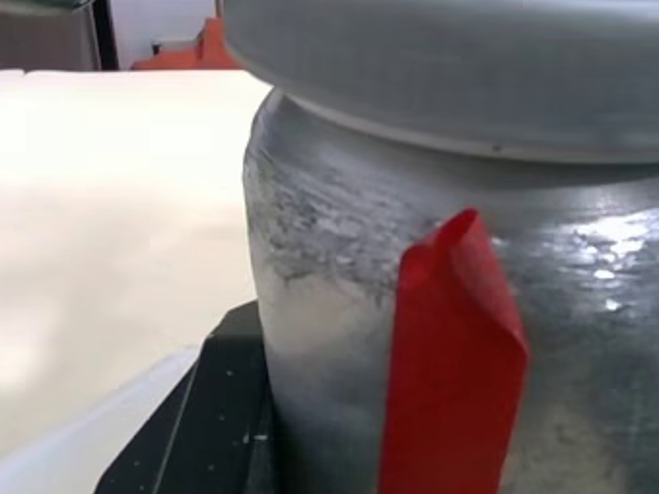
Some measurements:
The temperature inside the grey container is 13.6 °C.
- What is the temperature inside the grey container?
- The temperature inside the grey container is 13.6 °C.
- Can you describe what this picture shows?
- A close-up of a scuffed, shiny grey container with a wide rim and a piece of red material on its side, with a pale surface and a dark speckled part beside it.
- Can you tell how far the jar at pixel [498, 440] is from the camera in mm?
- About 58 millimeters.
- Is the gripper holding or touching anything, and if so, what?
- A dark part that may belong to the gripper sits right beside a grey container, but it isn't clear whether it is holding it.
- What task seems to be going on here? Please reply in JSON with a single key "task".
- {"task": "unclear, but the camera is very close to a grey container, possibly to handle it"}
